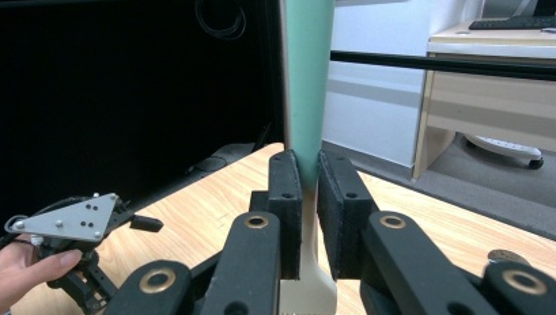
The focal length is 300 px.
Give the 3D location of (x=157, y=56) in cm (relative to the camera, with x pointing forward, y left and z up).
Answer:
(131.6, 54.0, 45.2)

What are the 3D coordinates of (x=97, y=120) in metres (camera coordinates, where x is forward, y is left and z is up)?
(1.225, 0.750, 0.155)

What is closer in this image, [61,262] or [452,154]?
[61,262]

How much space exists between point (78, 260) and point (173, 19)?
1.266m

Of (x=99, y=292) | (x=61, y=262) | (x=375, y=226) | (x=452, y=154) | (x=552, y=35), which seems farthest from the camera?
(x=452, y=154)

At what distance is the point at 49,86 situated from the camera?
1.073 m

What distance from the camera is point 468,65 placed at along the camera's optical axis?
96.2 centimetres

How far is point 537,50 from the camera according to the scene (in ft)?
3.302

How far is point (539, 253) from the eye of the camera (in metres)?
0.414

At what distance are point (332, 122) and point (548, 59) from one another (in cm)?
100.6

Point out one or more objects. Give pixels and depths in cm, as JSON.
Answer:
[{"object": "utensil", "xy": [306, 80], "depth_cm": 8.6}]

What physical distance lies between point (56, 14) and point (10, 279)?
3.587 feet

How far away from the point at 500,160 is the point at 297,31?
2056 millimetres

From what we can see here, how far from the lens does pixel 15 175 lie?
108.8 centimetres

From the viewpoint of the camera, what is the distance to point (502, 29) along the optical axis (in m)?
1.237

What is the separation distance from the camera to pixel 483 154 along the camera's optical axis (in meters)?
1.759

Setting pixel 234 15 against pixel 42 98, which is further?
pixel 234 15

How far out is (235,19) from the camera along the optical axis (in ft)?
5.058
